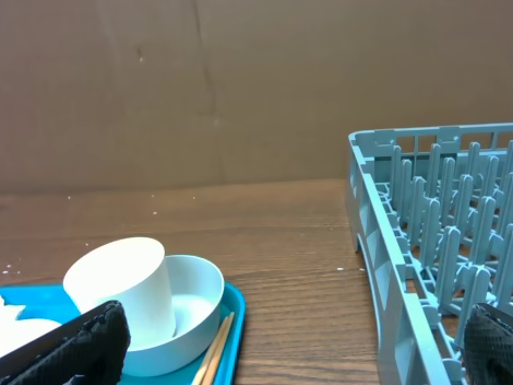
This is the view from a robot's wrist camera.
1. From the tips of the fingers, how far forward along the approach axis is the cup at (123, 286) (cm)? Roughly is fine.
14 cm.
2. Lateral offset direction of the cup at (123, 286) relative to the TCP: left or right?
Left.
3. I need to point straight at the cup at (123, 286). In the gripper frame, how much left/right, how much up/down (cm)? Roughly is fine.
Left 13 cm, down 10 cm.
